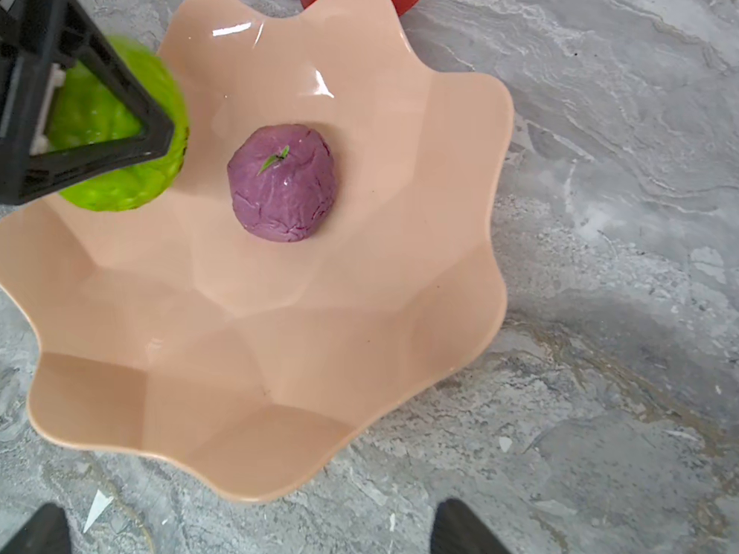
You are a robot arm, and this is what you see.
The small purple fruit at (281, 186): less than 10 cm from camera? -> No
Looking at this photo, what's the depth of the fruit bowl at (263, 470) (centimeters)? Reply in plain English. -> The estimated depth of the fruit bowl at (263, 470) from the camera is 18.1 cm.
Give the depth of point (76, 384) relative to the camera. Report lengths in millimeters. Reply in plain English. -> Point (76, 384) is at a depth of 201 mm.
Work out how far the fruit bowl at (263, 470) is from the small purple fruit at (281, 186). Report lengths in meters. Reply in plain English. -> Measured point to point, the fruit bowl at (263, 470) and the small purple fruit at (281, 186) are 0.116 m apart.
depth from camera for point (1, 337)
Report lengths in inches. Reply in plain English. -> Point (1, 337) has a depth from the camera of 10.6 in.
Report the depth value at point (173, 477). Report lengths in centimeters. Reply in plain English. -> The range from the camera to point (173, 477) is 23.8 cm.
